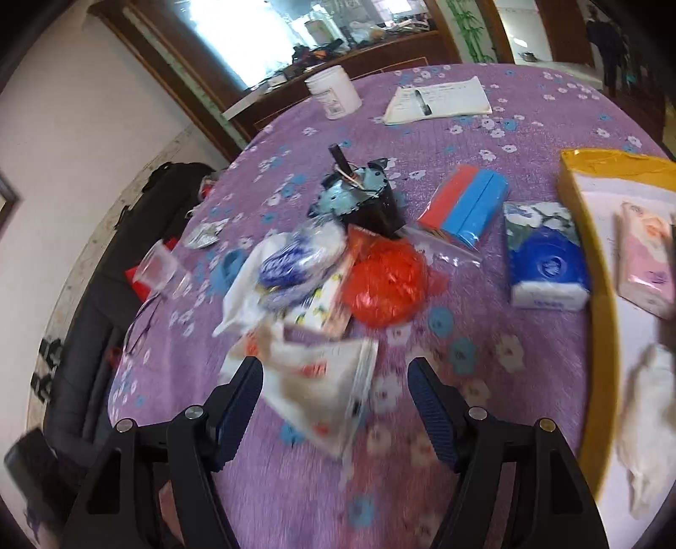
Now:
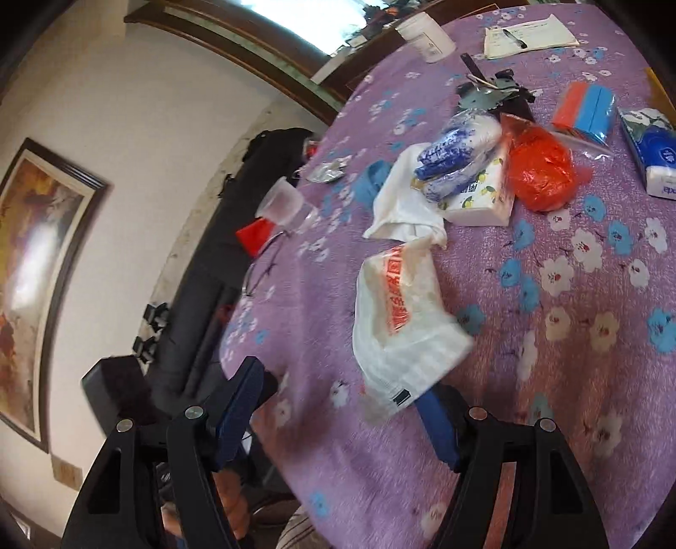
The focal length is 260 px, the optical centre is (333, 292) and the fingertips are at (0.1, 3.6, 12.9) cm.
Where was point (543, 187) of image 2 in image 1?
[375, 311]
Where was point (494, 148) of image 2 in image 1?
[334, 264]
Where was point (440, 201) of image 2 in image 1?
[278, 311]
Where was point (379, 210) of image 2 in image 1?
[227, 308]
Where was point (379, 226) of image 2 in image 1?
[227, 326]
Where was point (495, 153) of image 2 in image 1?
[336, 267]
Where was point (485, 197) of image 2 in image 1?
[316, 317]
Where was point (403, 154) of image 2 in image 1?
[255, 250]
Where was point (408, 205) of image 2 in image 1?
[254, 307]
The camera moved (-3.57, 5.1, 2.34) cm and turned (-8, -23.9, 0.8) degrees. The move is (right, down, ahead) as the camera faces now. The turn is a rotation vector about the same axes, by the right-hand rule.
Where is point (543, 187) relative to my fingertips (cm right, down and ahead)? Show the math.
Same point in image 1: (375, 311)
Lens distortion: too large to triangulate
Depth ~ 10.3 cm
Right of the camera ~ 12.0 cm
Down from the camera ~ -6.0 cm
From the fingertips = (right, down, depth) - fingertips = (12.0, -6.0, 10.3) - (0.1, 3.6, 12.9) = (11.9, -9.6, -2.6) cm
Is that point where the fingertips would close? no
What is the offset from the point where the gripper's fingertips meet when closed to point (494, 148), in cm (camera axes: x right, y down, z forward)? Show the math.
Same point in image 1: (334, 264)
Lens distortion: too large to triangulate
Depth ~ 12.3 cm
Right of the camera ~ 10.2 cm
Down from the camera ~ -9.1 cm
From the fingertips = (right, down, depth) - fingertips = (10.2, -9.1, 12.3) - (0.1, 3.6, 12.9) = (10.1, -12.7, -0.6) cm
Is that point where the fingertips would close? no
